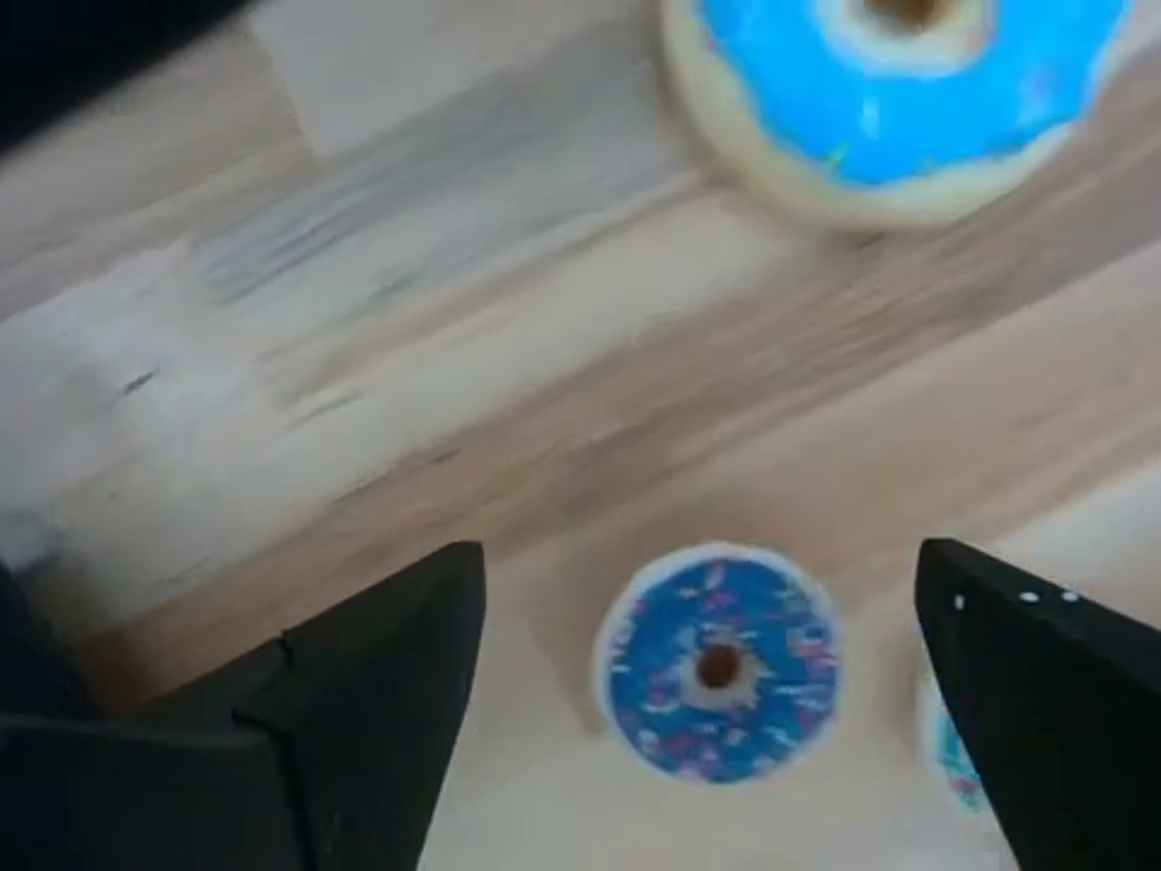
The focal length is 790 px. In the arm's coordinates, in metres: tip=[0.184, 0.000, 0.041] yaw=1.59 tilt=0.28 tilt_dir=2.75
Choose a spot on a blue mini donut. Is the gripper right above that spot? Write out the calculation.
Blue mini donut: at (724, 601)
Spot straight below the gripper: (654, 510)
Offset right in the picture ≈ 0.012 m
Offset up in the picture ≈ -0.015 m
Picture right, in the arm's axes = (cos(yaw), sin(yaw)) = (cos(1.59), sin(1.59)) = (-0.019, 1.000)
Picture up, in the arm's axes = (-sin(yaw), cos(yaw)) = (-1.000, -0.019)
Move = offset right · picture right + offset up · picture up = 0.012 · (-0.019, 1.000) + (-0.015) · (-1.000, -0.019) = (0.015, 0.012) m
New position = tip + move = (0.184, 0.000) + (0.015, 0.012) = (0.199, 0.012) m
Length of the move = √(0.015² + 0.012²) = 0.019 m
Lined up (within 0.02 m)? 0.019 < 0.02, so yes
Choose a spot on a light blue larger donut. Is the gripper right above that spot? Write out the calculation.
Light blue larger donut: at (886, 124)
Spot straight below the gripper: (654, 510)
Offset right in the picture ≈ 0.035 m
Offset up in the picture ≈ 0.071 m
Picture right, in the arm's axes = (cos(yaw), sin(yaw)) = (cos(1.59), sin(1.59)) = (-0.019, 1.000)
Picture up, in the arm's axes = (-sin(yaw), cos(yaw)) = (-1.000, -0.019)
Move = offset right · picture right + offset up · picture up = 0.035 · (-0.019, 1.000) + 0.071 · (-1.000, -0.019) = (-0.072, 0.034) m
New position = tip + move = (0.184, 0.000) + (-0.072, 0.034) = (0.112, 0.034) m
Length of the move = √((-0.072)² + 0.034²) = 0.080 m
Lined up (within 0.02 m)? 0.080 ≥ 0.02, so no
